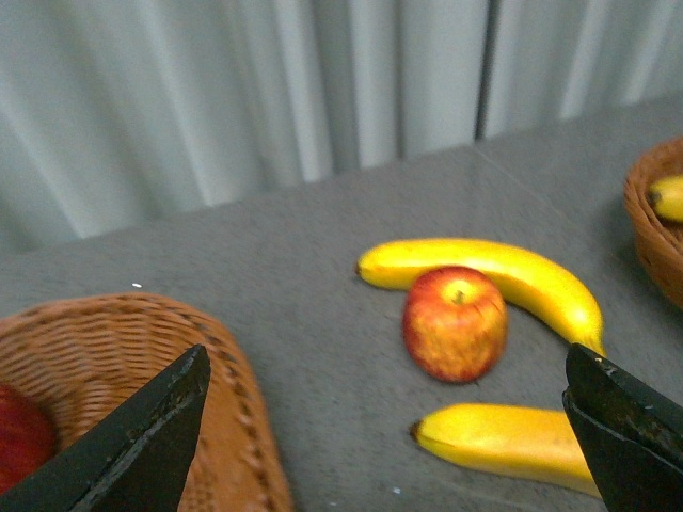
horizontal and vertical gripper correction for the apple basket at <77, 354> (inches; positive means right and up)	(-7.5, -5.1)
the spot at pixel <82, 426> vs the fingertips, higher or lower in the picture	lower
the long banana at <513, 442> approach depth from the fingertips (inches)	2.8
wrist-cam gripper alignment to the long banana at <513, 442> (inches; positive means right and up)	(3.3, -5.1)
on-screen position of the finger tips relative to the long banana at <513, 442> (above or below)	above
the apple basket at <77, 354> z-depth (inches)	11.4
